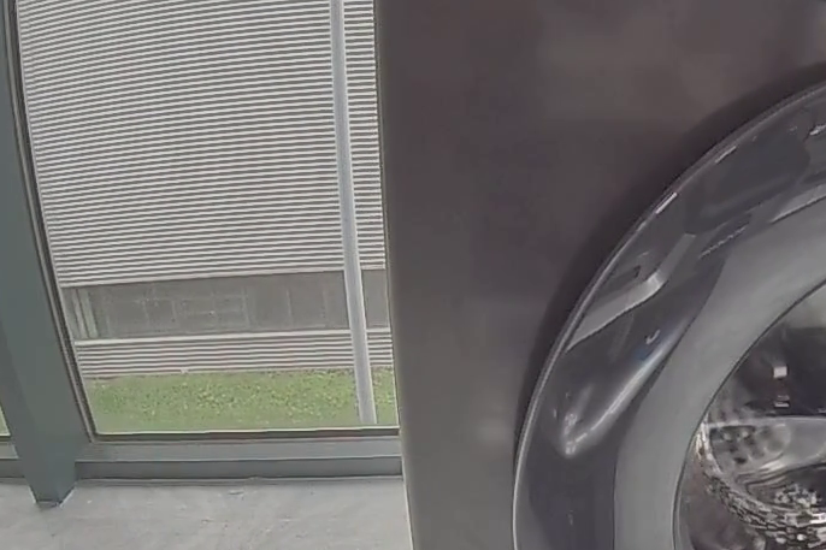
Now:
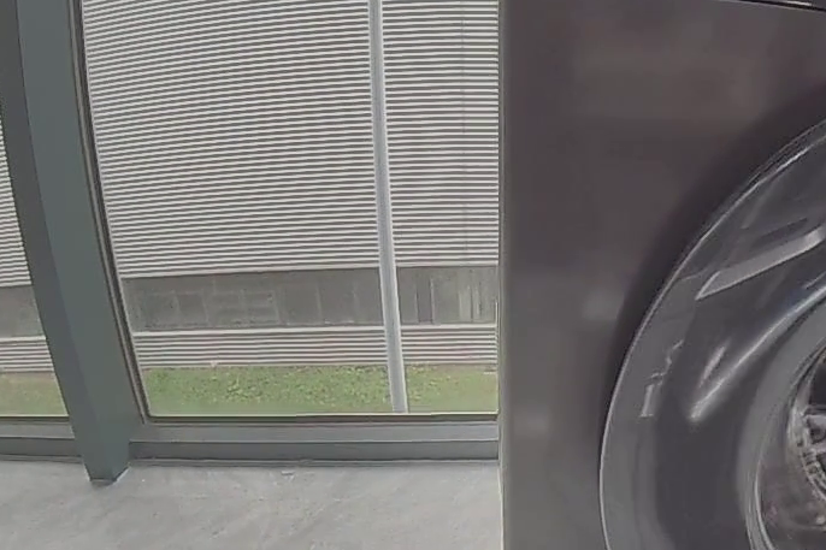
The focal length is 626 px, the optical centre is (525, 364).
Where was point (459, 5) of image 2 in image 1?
hidden
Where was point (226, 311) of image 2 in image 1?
[186, 321]
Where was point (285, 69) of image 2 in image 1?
[244, 73]
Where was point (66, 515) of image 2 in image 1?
[12, 539]
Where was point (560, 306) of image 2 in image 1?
[467, 317]
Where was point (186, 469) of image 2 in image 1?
[145, 483]
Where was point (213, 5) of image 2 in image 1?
[172, 8]
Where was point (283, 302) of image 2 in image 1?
[243, 312]
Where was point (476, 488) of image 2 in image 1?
hidden
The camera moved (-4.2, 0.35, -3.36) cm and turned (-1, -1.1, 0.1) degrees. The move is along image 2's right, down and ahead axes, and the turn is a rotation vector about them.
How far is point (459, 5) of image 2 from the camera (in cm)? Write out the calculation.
In image 1: hidden, so can't triangulate
Estimated depth: about 91.0 cm
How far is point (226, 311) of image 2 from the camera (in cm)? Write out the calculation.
In image 1: (186, 321)
Lens distortion: too large to triangulate
Estimated depth: about 111.4 cm
